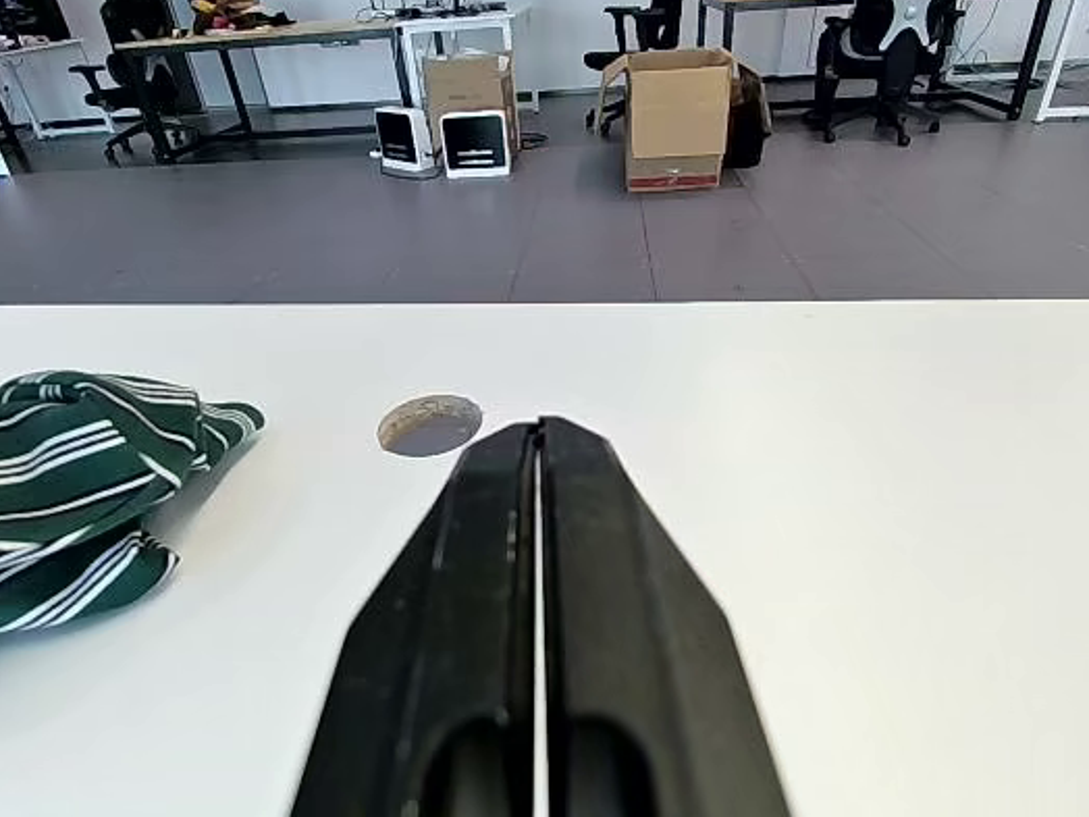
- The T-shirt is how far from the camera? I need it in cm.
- 27.7 centimeters
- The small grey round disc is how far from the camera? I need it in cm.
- 36.8 centimeters
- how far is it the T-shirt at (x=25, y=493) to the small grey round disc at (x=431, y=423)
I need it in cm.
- 18.5 centimeters
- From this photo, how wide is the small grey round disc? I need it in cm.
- 6.1 centimeters
